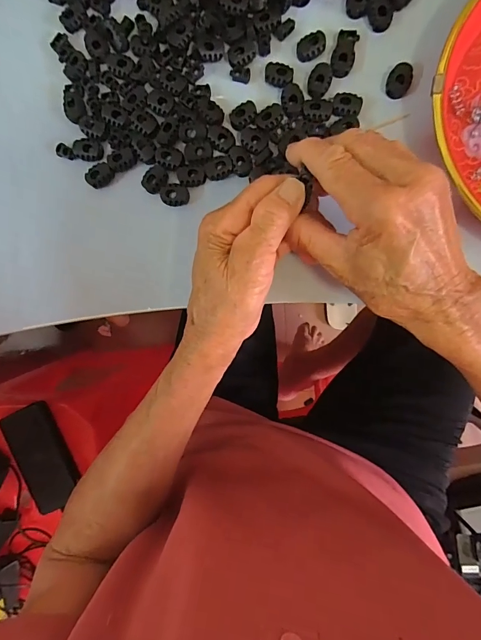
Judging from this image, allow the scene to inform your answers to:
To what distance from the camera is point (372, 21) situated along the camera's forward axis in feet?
0.88

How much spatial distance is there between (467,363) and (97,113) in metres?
0.32

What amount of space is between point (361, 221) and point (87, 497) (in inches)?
10.60

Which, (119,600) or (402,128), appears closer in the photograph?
(119,600)

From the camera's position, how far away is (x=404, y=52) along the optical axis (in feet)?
0.89

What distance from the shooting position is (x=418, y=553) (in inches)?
9.64

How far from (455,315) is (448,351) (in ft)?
0.08

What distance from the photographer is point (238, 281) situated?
215mm

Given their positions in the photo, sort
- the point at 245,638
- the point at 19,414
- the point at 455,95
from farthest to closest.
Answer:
1. the point at 19,414
2. the point at 455,95
3. the point at 245,638

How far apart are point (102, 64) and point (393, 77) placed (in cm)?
22.1

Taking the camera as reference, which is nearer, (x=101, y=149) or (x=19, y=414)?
(x=101, y=149)

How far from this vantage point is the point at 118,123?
0.940 ft

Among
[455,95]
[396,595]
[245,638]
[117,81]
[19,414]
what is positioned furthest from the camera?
[19,414]

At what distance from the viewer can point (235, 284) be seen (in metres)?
0.22

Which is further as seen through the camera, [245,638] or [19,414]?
[19,414]

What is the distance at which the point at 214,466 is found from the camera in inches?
13.07

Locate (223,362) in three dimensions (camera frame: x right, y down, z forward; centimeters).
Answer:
(-1.2, 2.8, 24.4)

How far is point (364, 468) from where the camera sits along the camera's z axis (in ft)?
1.25

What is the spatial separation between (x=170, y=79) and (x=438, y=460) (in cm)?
45.8

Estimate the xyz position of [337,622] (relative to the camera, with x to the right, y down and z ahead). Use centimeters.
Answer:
(4.9, 15.4, 18.6)

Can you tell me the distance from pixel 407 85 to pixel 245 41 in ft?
0.41

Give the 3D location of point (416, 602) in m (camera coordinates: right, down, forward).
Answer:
(0.097, 0.156, 0.203)

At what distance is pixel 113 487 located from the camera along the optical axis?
269mm
